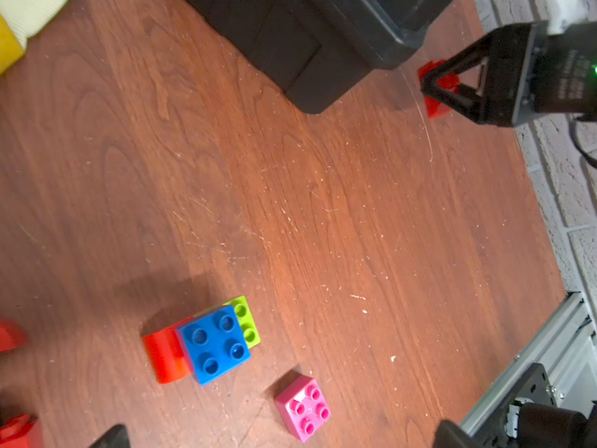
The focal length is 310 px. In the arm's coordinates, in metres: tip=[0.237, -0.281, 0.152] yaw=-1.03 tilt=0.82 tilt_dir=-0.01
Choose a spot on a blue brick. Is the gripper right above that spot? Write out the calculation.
Blue brick: pixel (214, 343)
Where the gripper would land: (209, 385)
Error right in the image ≈ 0.001 m
Error up in the image ≈ 0.021 m
Image right, in the arm's axes = (cos(yaw), sin(yaw)) = (cos(-1.03), sin(-1.03)) = (0.515, -0.857)
Image up, in the arm's axes = (-sin(yaw), cos(yaw)) = (0.857, 0.515)
Move = error right × image right + error up × image up = 0.001 × (0.515, -0.857) + 0.021 × (0.857, 0.515) = (0.019, 0.010) m
Goal = tip + move = (0.237, -0.281) + (0.019, 0.010) = (0.256, -0.271) m
Length of the move = √(0.019² + 0.010²) = 0.021 m
Lined up (within 0.02 m)? 0.021 ≥ 0.02, so no
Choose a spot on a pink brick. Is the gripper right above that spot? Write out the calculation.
Pink brick: pixel (303, 407)
Where the gripper would land: (209, 385)
Error right in the image ≈ 0.084 m
Error up in the image ≈ -0.028 m
Image right, in the arm's axes = (cos(yaw), sin(yaw)) = (cos(-1.03), sin(-1.03)) = (0.515, -0.857)
Image up, in the arm's axes = (-sin(yaw), cos(yaw)) = (0.857, 0.515)
Move = error right × image right + error up × image up = 0.084 × (0.515, -0.857) + (-0.028) × (0.857, 0.515) = (0.019, -0.086) m
Goal = tip + move = (0.237, -0.281) + (0.019, -0.086) = (0.256, -0.367) m
Length of the move = √(0.019² + (-0.086)²) = 0.088 m
Lined up (within 0.02 m)? 0.088 ≥ 0.02, so no
